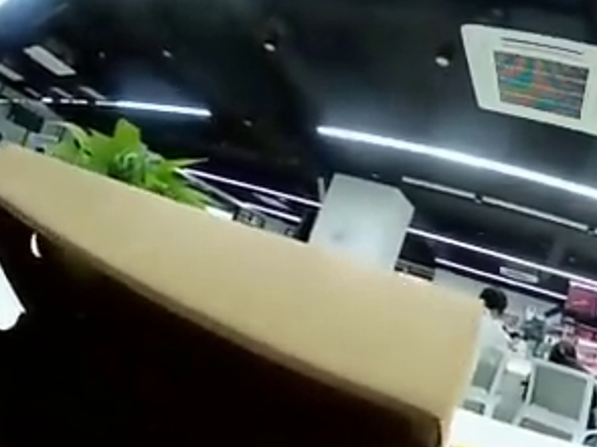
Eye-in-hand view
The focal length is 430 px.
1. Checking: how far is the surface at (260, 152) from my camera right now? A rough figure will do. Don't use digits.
Seventeen feet
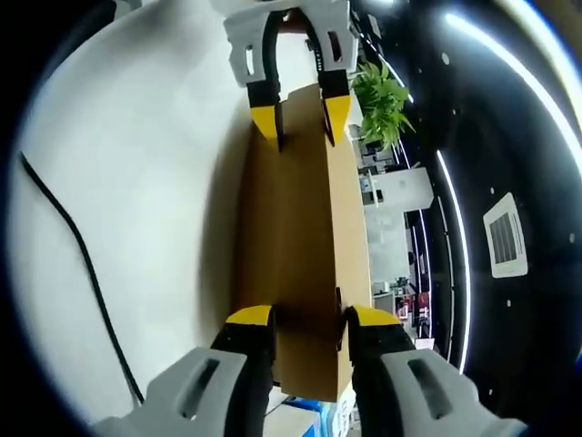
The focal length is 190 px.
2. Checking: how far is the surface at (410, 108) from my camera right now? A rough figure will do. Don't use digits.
Twelve feet
